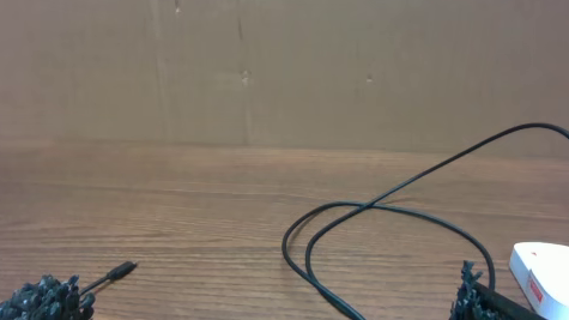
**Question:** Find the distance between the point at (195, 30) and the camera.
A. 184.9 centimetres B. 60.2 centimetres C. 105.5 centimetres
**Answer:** B. 60.2 centimetres

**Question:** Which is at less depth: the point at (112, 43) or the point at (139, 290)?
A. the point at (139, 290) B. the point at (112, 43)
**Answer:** A. the point at (139, 290)

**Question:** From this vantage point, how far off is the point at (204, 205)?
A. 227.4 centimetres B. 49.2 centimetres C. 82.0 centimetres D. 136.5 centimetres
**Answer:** B. 49.2 centimetres

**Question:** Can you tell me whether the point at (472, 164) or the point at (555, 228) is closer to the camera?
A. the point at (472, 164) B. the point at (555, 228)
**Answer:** B. the point at (555, 228)

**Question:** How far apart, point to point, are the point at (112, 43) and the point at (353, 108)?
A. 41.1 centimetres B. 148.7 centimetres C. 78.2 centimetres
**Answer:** A. 41.1 centimetres

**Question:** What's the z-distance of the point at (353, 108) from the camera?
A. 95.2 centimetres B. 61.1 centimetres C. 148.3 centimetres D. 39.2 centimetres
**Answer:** B. 61.1 centimetres

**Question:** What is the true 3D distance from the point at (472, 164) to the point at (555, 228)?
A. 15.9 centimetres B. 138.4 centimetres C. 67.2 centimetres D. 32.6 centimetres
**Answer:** A. 15.9 centimetres

